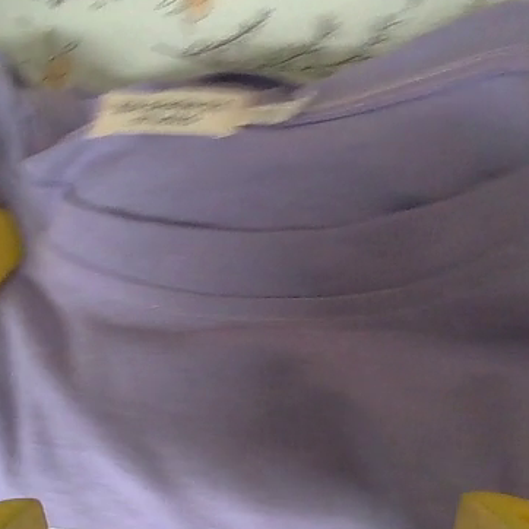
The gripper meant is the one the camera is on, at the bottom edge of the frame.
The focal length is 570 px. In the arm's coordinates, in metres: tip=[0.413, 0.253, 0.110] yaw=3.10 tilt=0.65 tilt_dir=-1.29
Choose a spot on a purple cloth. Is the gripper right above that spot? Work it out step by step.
Purple cloth: at (265, 342)
Going straight down, the gripper lands at: (295, 483)
Error right in the picture ≈ -0.008 m
Error up in the picture ≈ 0.035 m
Picture right, in the arm's axes = (cos(yaw), sin(yaw)) = (cos(3.10), sin(3.10)) = (-0.999, 0.042)
Picture up, in the arm's axes = (-sin(yaw), cos(yaw)) = (-0.042, -0.999)
Move = error right × picture right + error up × picture up = -0.008 × (-0.999, 0.042) + 0.035 × (-0.042, -0.999) = (0.007, -0.035) m
New position = tip + move = (0.413, 0.253) + (0.007, -0.035) = (0.420, 0.218) m
Distance to move = √(0.007² + (-0.035)²) = 0.036 m
Lined up (within 0.02 m)? 0.036 ≥ 0.02, so no
